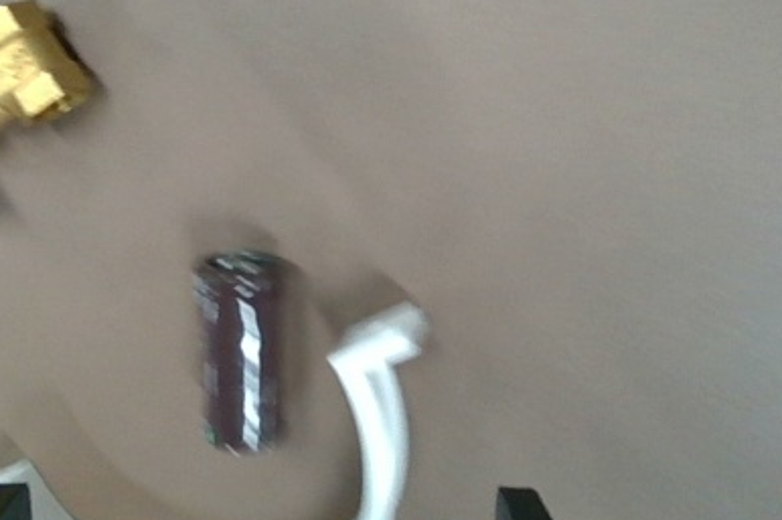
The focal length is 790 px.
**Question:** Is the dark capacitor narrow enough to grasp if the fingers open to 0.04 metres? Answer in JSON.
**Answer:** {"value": true}

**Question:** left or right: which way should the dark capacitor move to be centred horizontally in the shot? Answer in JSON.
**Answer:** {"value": "right"}

